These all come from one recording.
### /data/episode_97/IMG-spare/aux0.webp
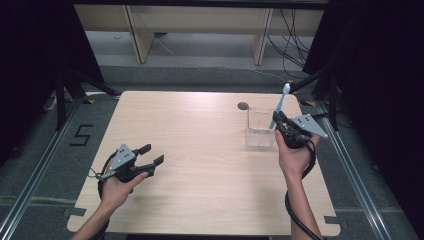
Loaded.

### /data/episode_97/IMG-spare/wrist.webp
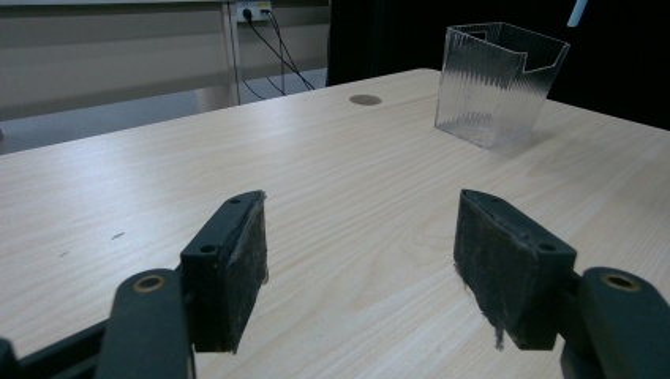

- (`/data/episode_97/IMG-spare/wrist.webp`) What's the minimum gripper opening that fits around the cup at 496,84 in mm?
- about 122 mm
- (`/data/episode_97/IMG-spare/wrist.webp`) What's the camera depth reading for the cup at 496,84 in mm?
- about 347 mm
